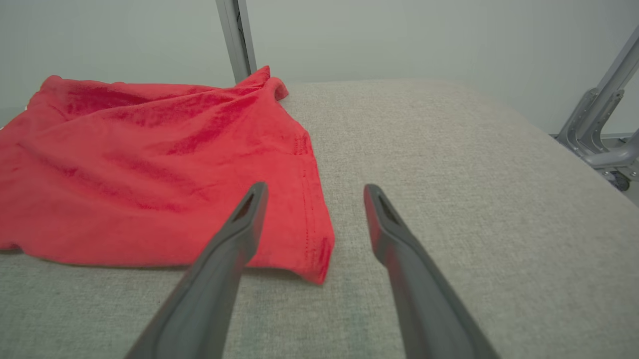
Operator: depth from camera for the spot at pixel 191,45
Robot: Somewhere near 578 mm.
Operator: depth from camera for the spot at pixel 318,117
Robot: Somewhere near 275 mm.
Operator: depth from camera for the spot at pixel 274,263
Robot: Somewhere near 137 mm.
